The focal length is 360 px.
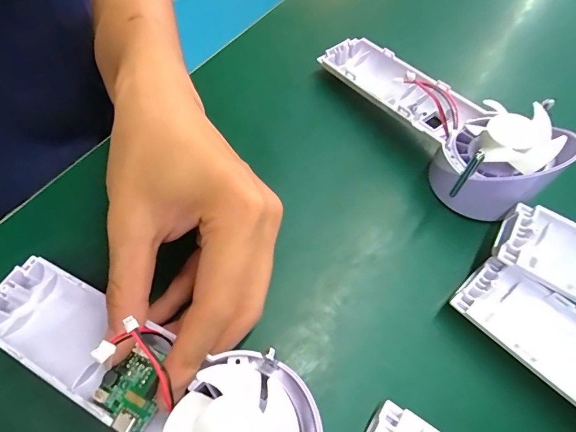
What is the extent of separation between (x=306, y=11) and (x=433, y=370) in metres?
1.534

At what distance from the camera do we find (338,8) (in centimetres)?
134.8

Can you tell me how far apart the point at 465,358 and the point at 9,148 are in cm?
32.8

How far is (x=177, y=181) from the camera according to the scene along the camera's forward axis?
149mm

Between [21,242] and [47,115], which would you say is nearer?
[21,242]

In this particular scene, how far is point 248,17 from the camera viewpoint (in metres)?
1.832

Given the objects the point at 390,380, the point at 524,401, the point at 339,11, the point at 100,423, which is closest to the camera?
the point at 100,423

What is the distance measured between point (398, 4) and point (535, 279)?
3.564ft

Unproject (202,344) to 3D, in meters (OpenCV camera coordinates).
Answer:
(-0.035, 0.053, 0.145)

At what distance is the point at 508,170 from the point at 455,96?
65mm

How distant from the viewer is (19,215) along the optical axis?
0.691ft

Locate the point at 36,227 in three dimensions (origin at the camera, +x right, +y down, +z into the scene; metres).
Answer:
(-0.153, 0.007, 0.210)

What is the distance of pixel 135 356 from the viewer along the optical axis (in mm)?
157

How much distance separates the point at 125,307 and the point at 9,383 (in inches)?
3.53

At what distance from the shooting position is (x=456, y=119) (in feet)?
0.781

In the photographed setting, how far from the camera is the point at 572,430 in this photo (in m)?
0.180

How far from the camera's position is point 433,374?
0.709ft

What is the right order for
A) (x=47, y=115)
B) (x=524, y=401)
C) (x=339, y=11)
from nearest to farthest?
(x=524, y=401) < (x=47, y=115) < (x=339, y=11)

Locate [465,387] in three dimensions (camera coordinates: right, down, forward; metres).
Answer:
(0.098, 0.095, 0.206)

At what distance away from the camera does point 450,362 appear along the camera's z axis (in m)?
0.210

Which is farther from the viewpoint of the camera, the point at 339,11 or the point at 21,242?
the point at 339,11

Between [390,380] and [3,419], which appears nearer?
[3,419]

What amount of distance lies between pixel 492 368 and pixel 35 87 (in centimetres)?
33.5
